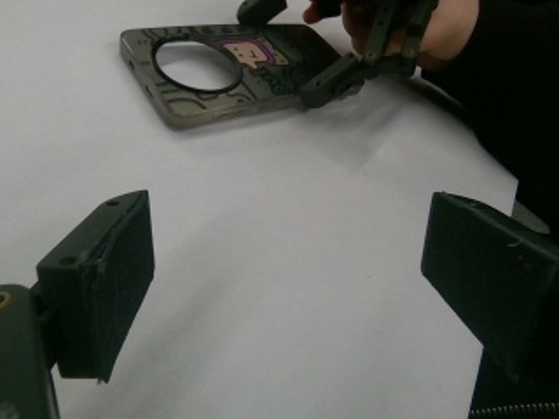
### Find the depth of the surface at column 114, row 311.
2.8 inches

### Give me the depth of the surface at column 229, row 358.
5.8 inches

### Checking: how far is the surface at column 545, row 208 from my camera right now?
13.2 inches

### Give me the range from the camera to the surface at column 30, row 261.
5.4 inches

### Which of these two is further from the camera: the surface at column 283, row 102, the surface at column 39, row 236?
The surface at column 283, row 102

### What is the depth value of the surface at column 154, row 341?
5.5 inches

